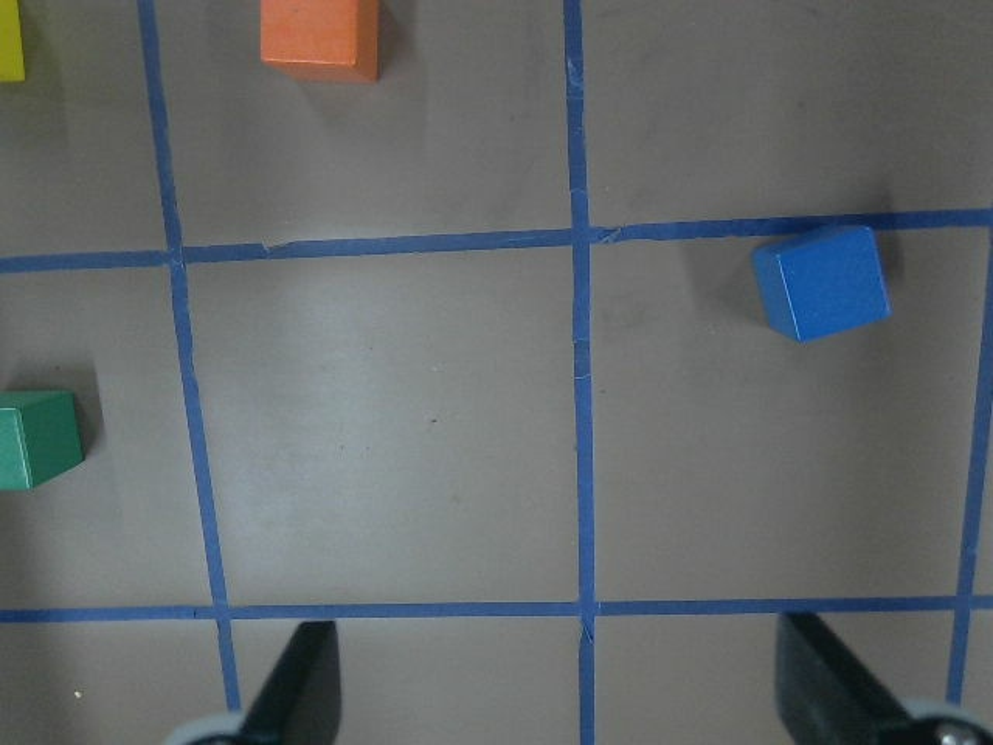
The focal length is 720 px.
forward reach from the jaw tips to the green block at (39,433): 269 millimetres
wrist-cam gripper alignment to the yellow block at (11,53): 291 millimetres to the left; 211 millimetres up
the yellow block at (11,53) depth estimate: 407 millimetres
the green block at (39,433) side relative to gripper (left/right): left
